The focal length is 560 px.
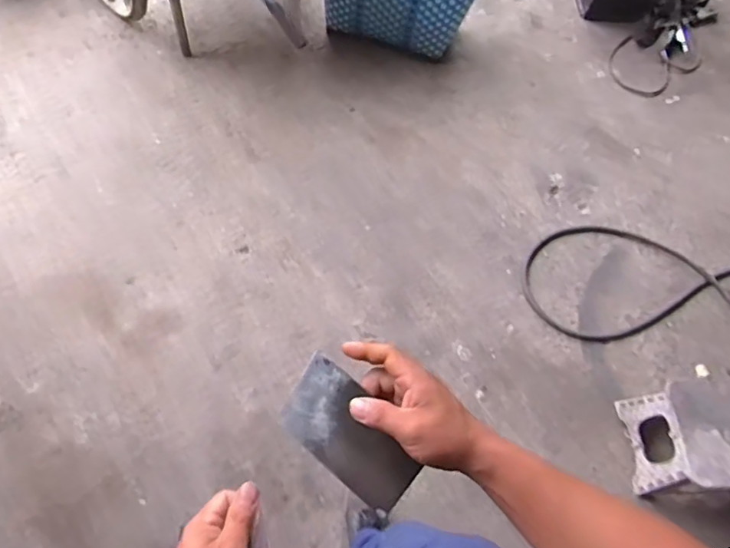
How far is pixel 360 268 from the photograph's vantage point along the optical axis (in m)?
1.657

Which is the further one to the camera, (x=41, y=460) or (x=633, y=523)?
(x=41, y=460)

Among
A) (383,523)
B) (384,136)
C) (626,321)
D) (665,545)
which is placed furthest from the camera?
(384,136)

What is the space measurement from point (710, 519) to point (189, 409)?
1.366 metres

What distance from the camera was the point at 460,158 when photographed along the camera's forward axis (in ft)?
6.338

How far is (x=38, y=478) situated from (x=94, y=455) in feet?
0.464

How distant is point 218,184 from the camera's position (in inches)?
69.33

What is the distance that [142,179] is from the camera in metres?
1.714

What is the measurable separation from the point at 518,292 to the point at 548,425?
1.323 ft

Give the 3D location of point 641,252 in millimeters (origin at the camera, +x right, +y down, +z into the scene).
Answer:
(895, -71, 1867)

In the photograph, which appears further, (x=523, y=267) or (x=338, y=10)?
(x=338, y=10)

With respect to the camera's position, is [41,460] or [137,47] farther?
[137,47]

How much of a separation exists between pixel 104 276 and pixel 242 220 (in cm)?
43.5

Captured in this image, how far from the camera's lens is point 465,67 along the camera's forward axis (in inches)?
85.05

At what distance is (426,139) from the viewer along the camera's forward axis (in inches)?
75.11

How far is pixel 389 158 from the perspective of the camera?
76.56 inches

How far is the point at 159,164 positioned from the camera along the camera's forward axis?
1779 millimetres

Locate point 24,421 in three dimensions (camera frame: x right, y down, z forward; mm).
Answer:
(-871, 378, 1380)

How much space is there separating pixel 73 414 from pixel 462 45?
1887 millimetres

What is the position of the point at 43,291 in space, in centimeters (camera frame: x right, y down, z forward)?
(-92.7, 5.0, 155.5)

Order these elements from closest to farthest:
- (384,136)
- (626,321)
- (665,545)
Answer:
(665,545) → (626,321) → (384,136)

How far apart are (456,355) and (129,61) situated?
1538mm

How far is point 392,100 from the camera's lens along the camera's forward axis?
76.52 inches
